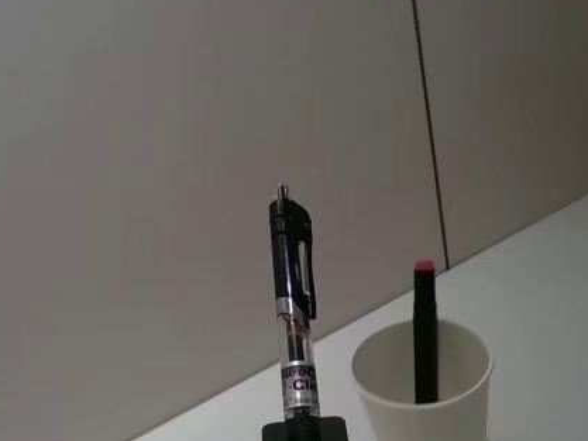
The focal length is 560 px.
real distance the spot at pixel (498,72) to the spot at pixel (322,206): 26 centimeters
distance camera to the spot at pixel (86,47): 42 centimeters
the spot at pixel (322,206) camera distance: 56 centimeters
